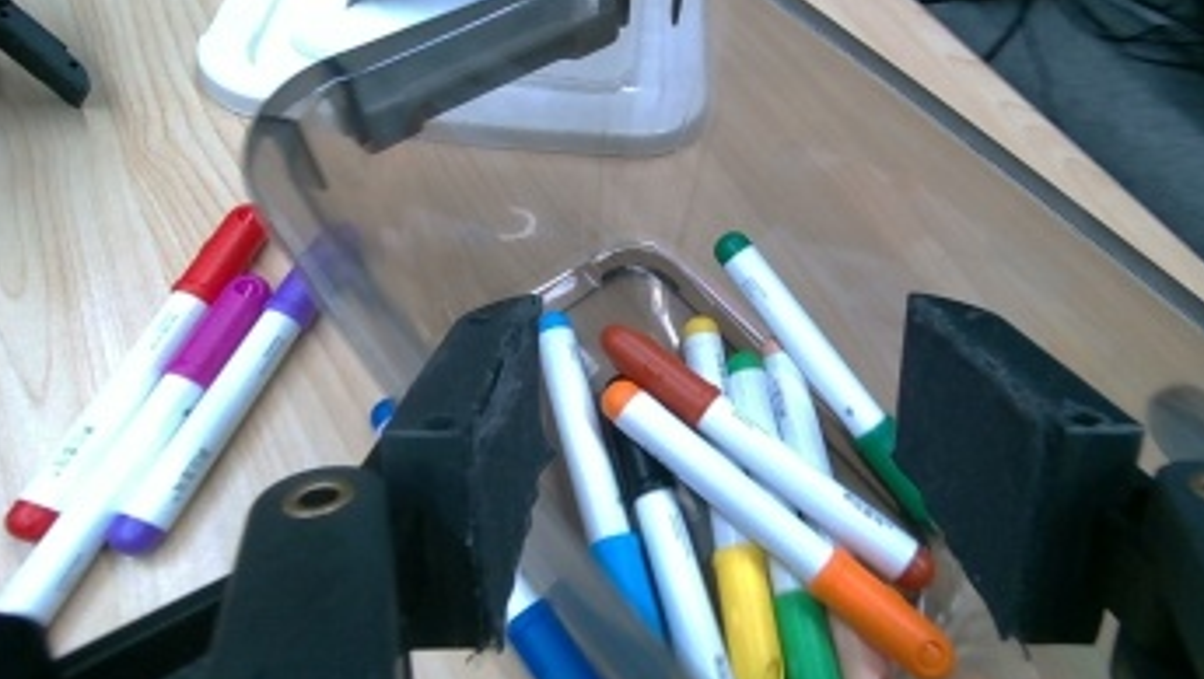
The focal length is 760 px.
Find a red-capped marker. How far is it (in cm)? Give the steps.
Position in the image: (866, 533)
Opposite edges: (604, 329), (928, 580)
Size in the image = √((928 - 604)² + (580 - 329)²) = 410 px
True size ≈ 13.4 cm
Depth = focal length × true size / size in the image = 760 × 13.4 / 410 = 24.8 cm
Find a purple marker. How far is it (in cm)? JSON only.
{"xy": [148, 509], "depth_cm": 23.6}
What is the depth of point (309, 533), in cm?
6.0
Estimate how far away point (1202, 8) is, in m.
1.561
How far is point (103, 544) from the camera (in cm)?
23.6
